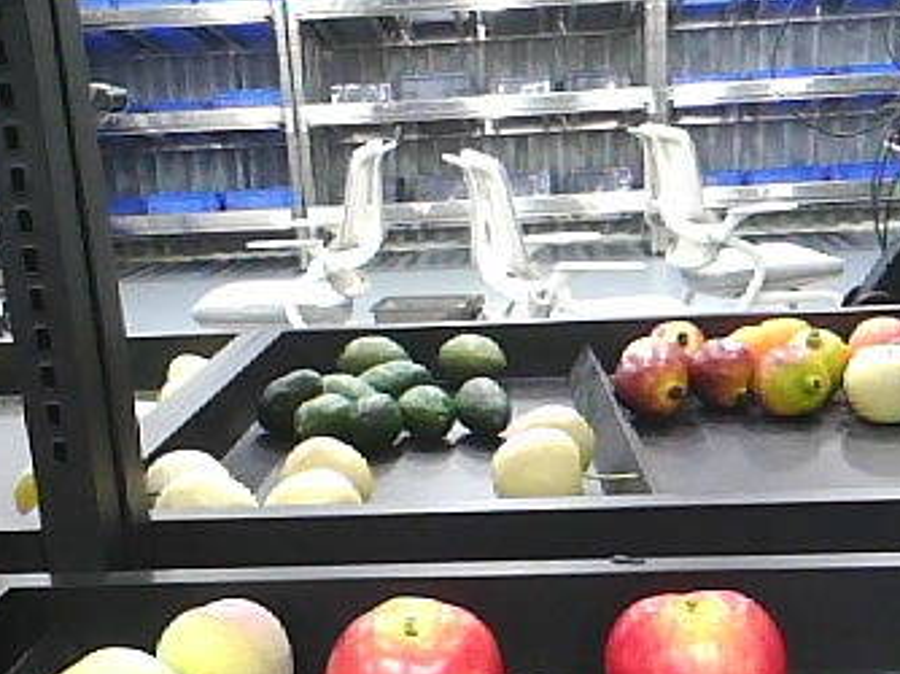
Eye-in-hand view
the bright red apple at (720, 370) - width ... 0.07 metres.
